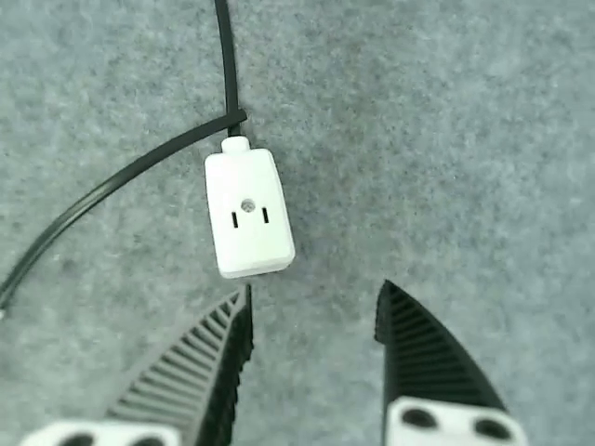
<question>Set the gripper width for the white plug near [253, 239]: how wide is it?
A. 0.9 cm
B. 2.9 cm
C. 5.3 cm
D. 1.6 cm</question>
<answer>B</answer>
